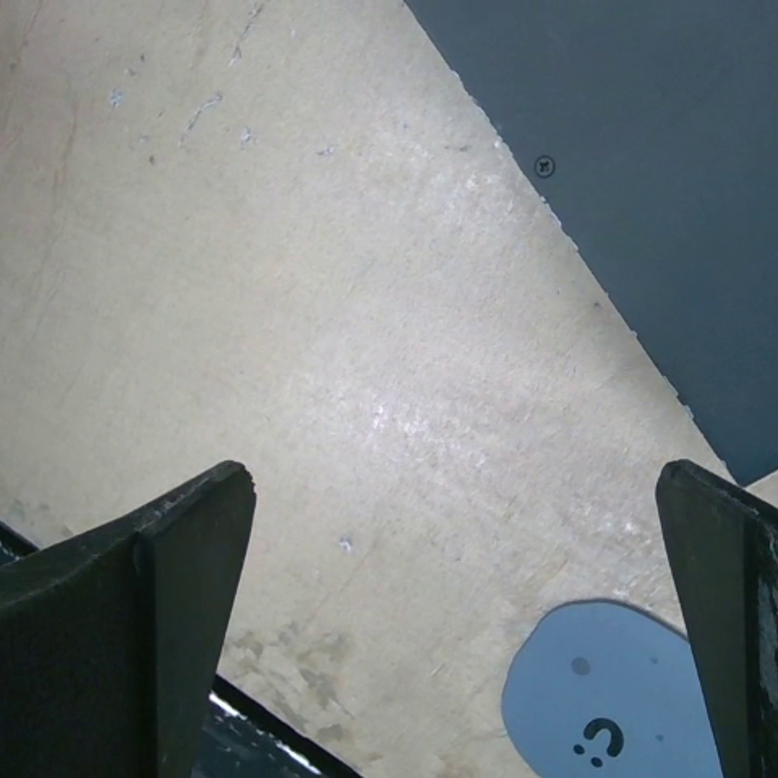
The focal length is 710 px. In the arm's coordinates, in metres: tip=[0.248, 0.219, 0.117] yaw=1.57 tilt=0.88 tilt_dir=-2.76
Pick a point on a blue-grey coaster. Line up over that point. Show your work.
Blue-grey coaster: pixel (603, 709)
Spot straight below the gripper: (579, 417)
Error right in the picture ~ 0.010 m
Error up in the picture ~ -0.106 m
Picture right, in the arm's axes = (cos(yaw), sin(yaw)) = (cos(1.57), sin(1.57)) = (0.001, 1.000)
Picture up, in the arm's axes = (-sin(yaw), cos(yaw)) = (-1.000, 0.001)
Move = error right * picture right + error up * picture up = 0.010 * (0.001, 1.000) + (-0.106) * (-1.000, 0.001) = (0.106, 0.010) m
New position = tip + move = (0.248, 0.219) + (0.106, 0.010) = (0.354, 0.229) m
Length of the move = sqrt(0.106**2 + 0.010**2) = 0.106 m
Lined up already (within 0.02 m)? 0.106 >= 0.02, so no
